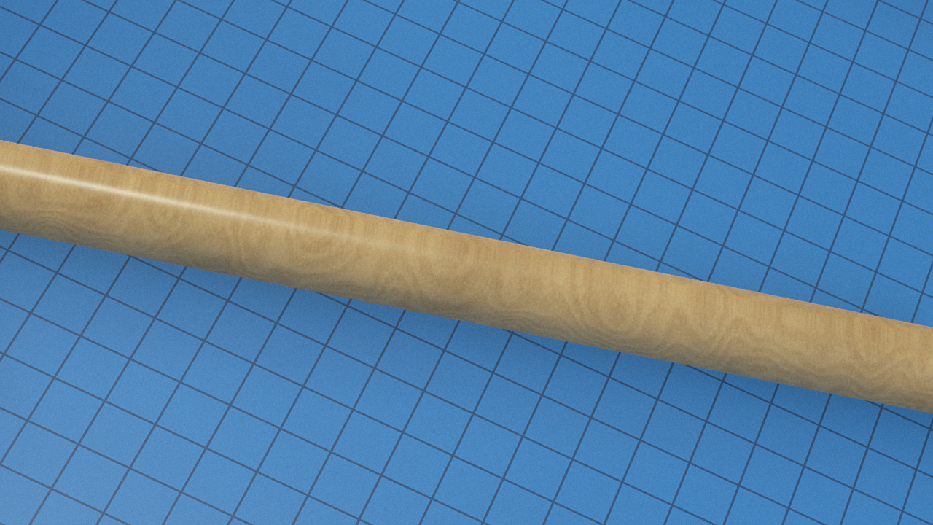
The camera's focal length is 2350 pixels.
- distance between the surface at (569, 338) and the surface at (531, 319): 0.5 in
- measured depth of the surface at (531, 319): 26.1 in
- estimated depth of the surface at (832, 367): 26.4 in
- estimated depth of the surface at (545, 299): 26.0 in
- the surface at (62, 183) depth value: 25.5 in
